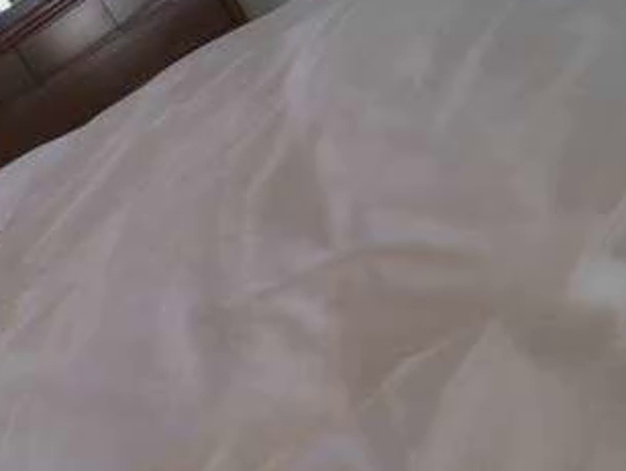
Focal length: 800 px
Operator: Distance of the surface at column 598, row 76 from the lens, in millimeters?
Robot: 440 mm
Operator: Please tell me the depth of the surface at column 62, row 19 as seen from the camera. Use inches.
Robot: 111.3 in
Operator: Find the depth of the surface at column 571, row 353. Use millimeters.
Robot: 268 mm
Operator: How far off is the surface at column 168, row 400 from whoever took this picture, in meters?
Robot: 0.384 m
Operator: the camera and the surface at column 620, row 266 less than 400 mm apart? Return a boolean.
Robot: true
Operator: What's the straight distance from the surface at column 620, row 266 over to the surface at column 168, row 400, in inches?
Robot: 8.3 in
